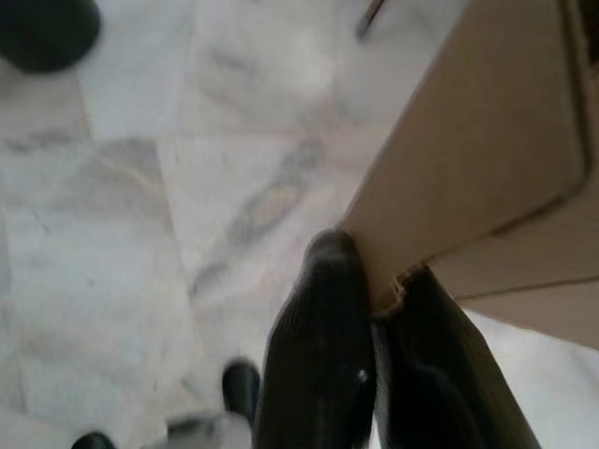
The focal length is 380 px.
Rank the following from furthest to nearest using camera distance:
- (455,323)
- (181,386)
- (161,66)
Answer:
1. (161,66)
2. (181,386)
3. (455,323)

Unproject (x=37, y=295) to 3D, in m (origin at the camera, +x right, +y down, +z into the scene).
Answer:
(-0.482, 0.131, 0.699)

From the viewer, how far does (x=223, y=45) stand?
2.722ft

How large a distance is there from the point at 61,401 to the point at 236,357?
311mm

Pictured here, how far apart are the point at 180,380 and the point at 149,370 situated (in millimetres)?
58

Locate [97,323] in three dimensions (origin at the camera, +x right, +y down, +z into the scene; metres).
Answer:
(-0.364, 0.179, 0.685)

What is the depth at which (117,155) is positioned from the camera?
77.1cm

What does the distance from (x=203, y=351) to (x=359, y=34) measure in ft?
2.42

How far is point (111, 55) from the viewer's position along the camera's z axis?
854 millimetres

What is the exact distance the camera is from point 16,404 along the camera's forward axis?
0.66m

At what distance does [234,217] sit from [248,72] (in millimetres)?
325

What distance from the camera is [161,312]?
2.253 feet

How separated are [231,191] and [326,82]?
31.3 cm

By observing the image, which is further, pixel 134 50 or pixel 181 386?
pixel 134 50

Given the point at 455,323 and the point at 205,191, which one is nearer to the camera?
the point at 455,323

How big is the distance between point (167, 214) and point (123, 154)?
168 millimetres

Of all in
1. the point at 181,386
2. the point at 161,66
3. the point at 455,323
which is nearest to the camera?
the point at 455,323

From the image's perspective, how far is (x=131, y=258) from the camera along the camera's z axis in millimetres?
709

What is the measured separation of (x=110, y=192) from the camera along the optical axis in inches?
29.33

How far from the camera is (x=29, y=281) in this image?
2.317 feet

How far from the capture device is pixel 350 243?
8.2 cm

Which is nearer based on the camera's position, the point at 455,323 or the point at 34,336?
the point at 455,323

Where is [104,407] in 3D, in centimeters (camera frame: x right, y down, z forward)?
(-33.7, 31.7, 65.6)
